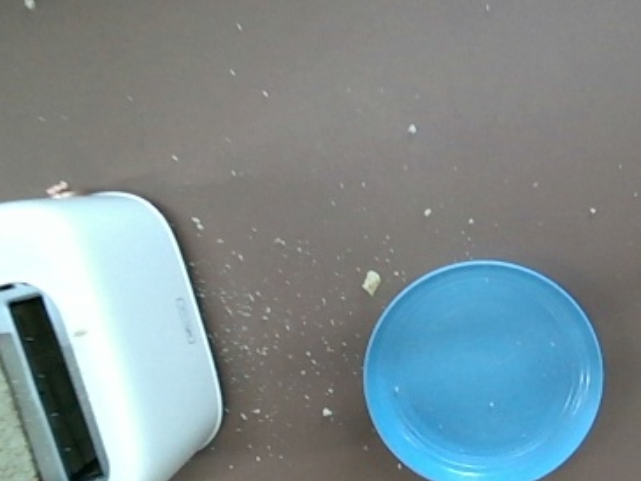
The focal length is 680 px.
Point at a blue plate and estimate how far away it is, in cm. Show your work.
Pixel: (485, 367)
Endpoints: (364, 376), (603, 376)
Size in pixels = 603 - 364 = 239 px
True size ≈ 19.7 cm
Depth = focal length * true size / size in pixels = 680 * 19.7 / 239 = 56.1 cm
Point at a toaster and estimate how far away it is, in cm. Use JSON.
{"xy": [76, 283], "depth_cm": 42.2}
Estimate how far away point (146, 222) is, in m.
0.530
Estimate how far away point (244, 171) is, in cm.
56.6
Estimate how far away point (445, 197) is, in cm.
56.5
